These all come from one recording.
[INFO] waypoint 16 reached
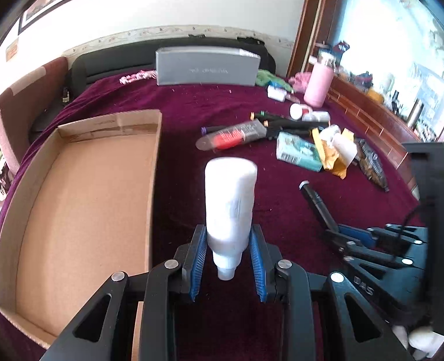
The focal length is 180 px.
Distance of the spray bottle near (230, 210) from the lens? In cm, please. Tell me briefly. 9.4 centimeters or so.
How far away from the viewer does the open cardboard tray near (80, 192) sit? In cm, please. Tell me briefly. The open cardboard tray near (80, 192) sits about 16.5 centimeters away.
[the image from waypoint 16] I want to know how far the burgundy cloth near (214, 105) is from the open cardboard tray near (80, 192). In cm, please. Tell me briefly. 29.6 centimeters
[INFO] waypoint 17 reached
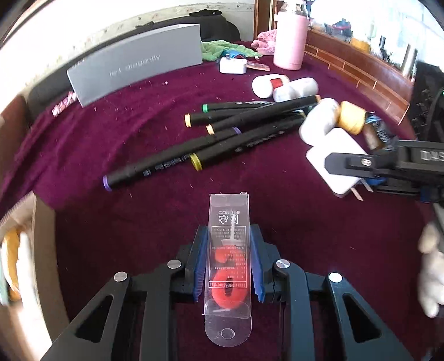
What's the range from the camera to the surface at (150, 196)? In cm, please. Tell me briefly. 14.5 centimeters, roughly.
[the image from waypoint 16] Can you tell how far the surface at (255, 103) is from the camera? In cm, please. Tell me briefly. The camera is 38.6 centimeters from the surface at (255, 103).
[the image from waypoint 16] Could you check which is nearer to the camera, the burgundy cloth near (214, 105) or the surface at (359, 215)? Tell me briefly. Pretty sure it's the surface at (359, 215).
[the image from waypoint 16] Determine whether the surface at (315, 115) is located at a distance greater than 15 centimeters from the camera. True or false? true
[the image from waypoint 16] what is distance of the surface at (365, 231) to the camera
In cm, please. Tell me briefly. Looks like 13.1 centimeters.
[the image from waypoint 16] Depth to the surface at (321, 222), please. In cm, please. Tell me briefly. The camera is 17.7 centimeters from the surface at (321, 222).
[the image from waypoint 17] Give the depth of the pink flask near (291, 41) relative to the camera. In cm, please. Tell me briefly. Approximately 26.6 centimeters.
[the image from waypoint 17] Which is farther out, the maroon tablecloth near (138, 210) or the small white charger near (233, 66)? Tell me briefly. The small white charger is further.
